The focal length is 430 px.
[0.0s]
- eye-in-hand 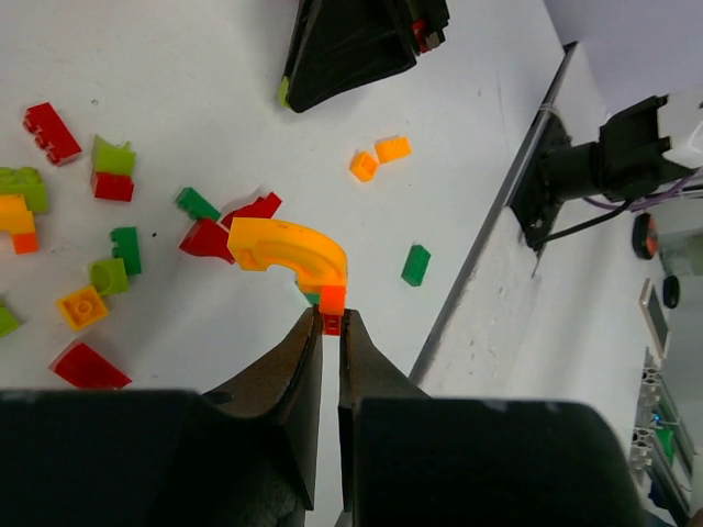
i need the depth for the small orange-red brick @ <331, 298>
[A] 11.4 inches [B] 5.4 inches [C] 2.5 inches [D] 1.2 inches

B

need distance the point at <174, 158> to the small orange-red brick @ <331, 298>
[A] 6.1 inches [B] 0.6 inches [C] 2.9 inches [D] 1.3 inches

A

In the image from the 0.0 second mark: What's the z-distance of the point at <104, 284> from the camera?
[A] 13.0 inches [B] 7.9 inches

B

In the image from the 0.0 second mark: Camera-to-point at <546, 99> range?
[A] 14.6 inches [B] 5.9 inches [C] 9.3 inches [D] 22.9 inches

D

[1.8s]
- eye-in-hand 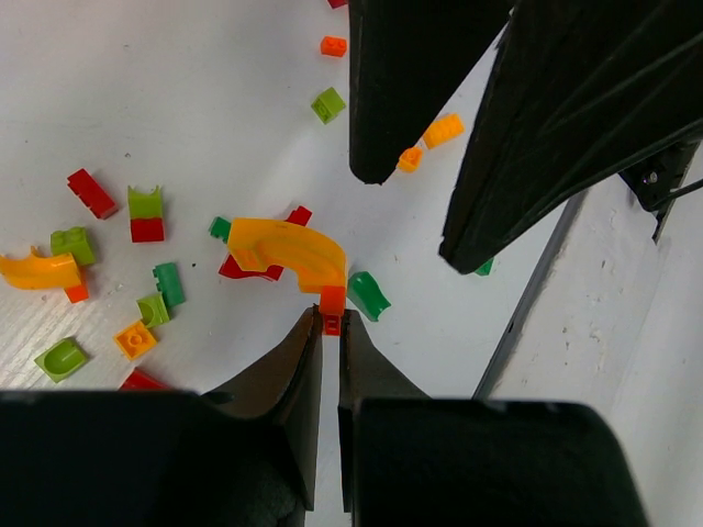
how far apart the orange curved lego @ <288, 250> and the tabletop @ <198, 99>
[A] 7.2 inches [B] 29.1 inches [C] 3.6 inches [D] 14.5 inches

A

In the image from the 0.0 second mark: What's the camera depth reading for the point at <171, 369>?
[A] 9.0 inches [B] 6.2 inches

A

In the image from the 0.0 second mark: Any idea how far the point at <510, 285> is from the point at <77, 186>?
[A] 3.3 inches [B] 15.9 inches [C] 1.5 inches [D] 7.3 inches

B

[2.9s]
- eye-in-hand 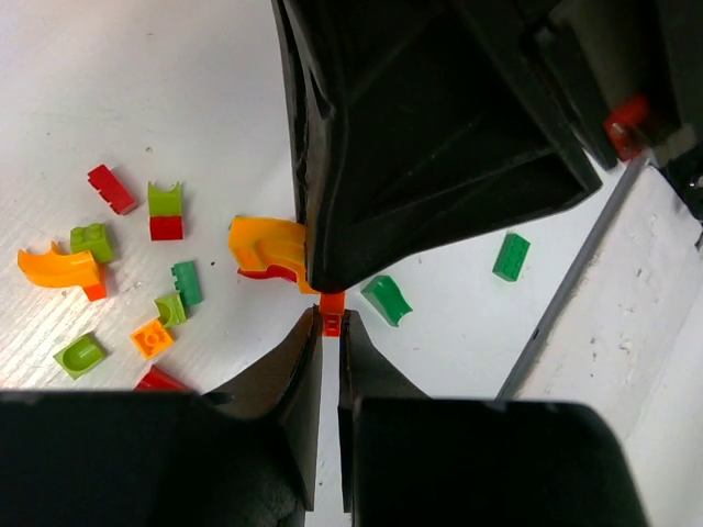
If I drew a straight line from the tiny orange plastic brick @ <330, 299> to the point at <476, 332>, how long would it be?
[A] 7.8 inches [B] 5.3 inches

A

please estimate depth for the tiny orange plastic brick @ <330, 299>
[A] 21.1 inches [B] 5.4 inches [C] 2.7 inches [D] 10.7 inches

B

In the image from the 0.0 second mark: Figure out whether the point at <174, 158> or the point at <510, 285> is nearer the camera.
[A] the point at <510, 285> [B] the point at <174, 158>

B

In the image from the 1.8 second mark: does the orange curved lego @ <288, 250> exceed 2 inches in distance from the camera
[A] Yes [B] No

A

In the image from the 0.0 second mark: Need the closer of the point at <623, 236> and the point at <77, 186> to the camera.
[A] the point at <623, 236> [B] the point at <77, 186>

B

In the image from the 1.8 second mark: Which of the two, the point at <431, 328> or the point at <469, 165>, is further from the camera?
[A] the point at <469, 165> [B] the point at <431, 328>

B

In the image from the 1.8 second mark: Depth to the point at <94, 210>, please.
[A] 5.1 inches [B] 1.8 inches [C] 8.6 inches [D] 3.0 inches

C

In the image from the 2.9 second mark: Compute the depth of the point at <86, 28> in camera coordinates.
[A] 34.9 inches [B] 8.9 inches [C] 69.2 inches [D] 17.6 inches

B

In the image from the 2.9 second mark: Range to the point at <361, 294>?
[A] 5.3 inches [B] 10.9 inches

B

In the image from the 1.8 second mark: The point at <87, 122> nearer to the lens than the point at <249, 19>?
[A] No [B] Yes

B

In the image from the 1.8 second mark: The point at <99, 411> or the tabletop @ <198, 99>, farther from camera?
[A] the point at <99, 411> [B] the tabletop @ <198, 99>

B

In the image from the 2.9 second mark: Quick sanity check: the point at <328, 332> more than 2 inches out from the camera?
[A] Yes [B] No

A

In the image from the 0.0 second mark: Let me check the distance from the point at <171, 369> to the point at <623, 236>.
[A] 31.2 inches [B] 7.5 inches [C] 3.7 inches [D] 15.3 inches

A

